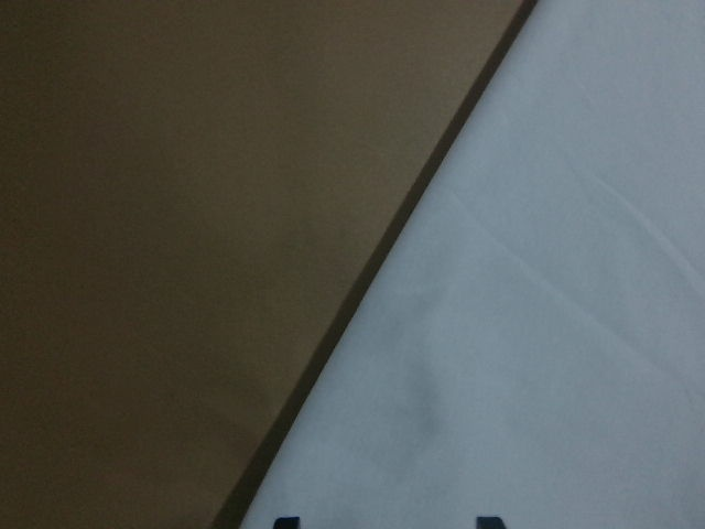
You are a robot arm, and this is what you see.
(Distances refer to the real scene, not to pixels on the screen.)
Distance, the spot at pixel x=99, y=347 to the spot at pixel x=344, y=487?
About 0.09 m, straight-line.

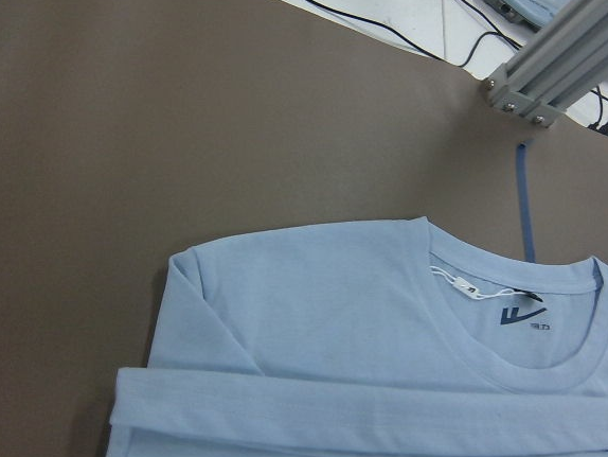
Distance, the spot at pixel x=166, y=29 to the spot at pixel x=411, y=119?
About 0.19 m, straight-line.

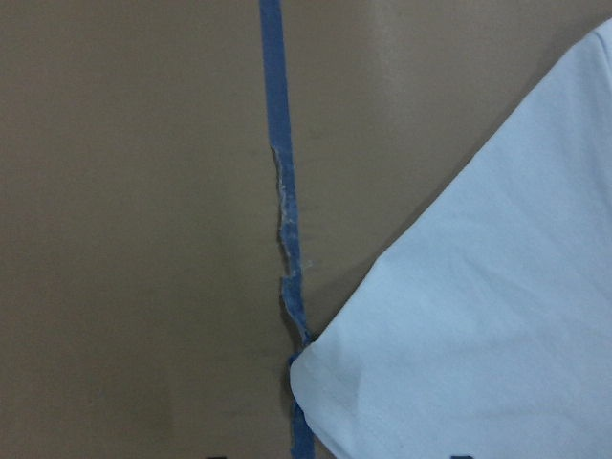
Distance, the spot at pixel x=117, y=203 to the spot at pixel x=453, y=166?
About 0.15 m, straight-line.

